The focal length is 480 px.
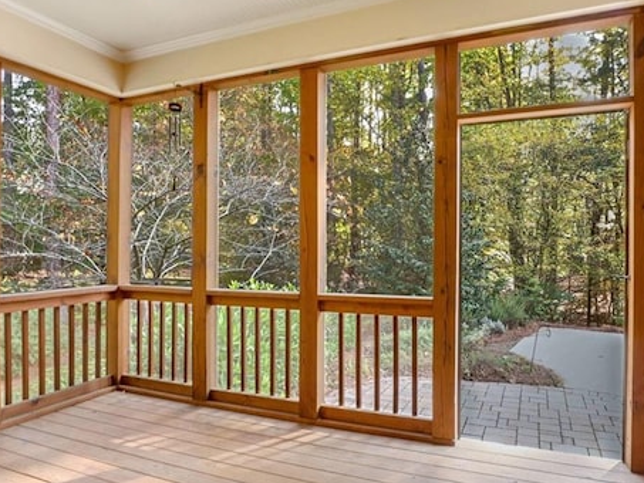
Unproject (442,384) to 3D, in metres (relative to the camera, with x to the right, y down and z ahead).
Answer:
(0.72, 0.86, 2.84)

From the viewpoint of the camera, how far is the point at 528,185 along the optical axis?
9.32 ft

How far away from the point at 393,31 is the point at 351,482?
8.34ft

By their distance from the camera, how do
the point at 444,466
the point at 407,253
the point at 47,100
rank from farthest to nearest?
the point at 47,100 > the point at 407,253 > the point at 444,466

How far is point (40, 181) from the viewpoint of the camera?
3564mm

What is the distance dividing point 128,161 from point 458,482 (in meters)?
3.40

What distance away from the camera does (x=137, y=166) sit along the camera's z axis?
4.10 m

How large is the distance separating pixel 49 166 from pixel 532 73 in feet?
11.3

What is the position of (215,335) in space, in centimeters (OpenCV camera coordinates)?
(-83, 73, 362)

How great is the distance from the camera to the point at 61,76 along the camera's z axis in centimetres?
342

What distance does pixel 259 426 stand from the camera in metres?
3.08

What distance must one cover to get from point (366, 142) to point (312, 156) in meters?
0.37

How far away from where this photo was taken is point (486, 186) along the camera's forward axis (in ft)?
9.58

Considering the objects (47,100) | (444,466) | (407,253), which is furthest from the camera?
(47,100)

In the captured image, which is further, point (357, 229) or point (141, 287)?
point (141, 287)

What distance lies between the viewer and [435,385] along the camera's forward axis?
113 inches

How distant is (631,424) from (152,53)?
3991mm

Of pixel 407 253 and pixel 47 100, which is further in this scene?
pixel 47 100

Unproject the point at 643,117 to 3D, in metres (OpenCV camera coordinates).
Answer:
(1.63, -0.63, 2.53)

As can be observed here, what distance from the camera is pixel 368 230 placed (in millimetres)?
3189

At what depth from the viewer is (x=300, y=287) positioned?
3.26m

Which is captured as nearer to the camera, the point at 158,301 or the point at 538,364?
the point at 538,364

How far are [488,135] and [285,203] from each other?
1427 millimetres
